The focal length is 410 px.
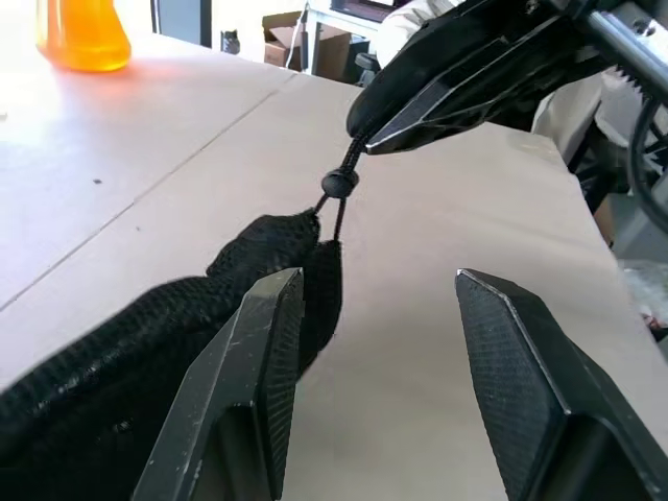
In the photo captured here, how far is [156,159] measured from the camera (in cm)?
34.6

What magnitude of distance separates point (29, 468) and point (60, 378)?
0.072ft

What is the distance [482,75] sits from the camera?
11.9 cm

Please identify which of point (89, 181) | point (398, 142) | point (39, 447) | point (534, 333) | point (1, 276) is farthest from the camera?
point (89, 181)

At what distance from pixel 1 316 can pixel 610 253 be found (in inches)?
16.95

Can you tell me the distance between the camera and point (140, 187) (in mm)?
311

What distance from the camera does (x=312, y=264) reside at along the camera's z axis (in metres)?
0.137

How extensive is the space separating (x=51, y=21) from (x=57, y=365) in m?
0.485

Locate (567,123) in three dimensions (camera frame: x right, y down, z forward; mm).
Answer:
(502, -277, 876)

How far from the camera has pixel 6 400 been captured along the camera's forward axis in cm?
9.4

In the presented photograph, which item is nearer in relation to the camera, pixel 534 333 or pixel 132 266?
pixel 534 333

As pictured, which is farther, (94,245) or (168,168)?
(168,168)

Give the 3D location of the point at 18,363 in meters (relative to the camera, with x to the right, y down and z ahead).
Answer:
(-0.146, 0.052, 0.187)

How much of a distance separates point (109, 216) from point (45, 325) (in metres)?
0.096

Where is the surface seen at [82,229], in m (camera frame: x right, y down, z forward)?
(-0.163, -0.015, 0.265)

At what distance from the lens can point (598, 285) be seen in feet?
1.023

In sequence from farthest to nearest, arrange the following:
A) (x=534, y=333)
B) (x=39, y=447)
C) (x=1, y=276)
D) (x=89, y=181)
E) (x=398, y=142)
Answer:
(x=89, y=181)
(x=1, y=276)
(x=398, y=142)
(x=39, y=447)
(x=534, y=333)

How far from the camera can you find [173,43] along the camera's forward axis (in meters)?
0.594

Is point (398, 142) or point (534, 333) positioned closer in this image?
point (534, 333)

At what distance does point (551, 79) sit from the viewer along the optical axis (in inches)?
5.27

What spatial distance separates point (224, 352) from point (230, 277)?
6.0cm

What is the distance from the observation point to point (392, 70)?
120 mm

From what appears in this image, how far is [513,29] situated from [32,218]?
0.289 meters
